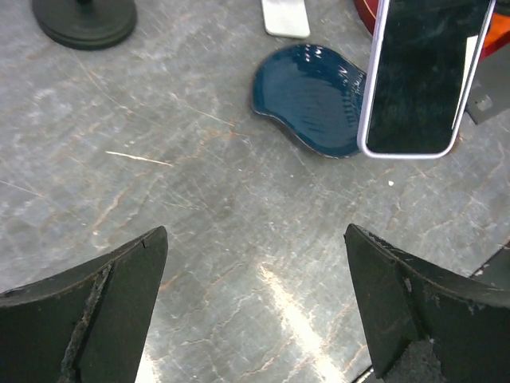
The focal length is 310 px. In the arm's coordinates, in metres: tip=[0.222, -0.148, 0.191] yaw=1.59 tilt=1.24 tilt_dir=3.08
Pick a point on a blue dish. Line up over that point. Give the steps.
Blue dish: pixel (307, 96)
Where the gripper would land: (216, 271)
Error right in the image ~ 0.106 m
Error up in the image ~ 0.221 m
Image right, in the arm's axes = (cos(yaw), sin(yaw)) = (cos(1.59), sin(1.59)) = (-0.019, 1.000)
Image up, in the arm's axes = (-sin(yaw), cos(yaw)) = (-1.000, -0.019)
Move = error right * image right + error up * image up = 0.106 * (-0.019, 1.000) + 0.221 * (-1.000, -0.019) = (-0.223, 0.102) m
New position = tip + move = (0.222, -0.148) + (-0.223, 0.102) = (-0.001, -0.046) m
Distance to move = sqrt((-0.223)**2 + 0.102**2) = 0.245 m
Lined up before moving (within 0.02 m)? 0.245 >= 0.02, so no
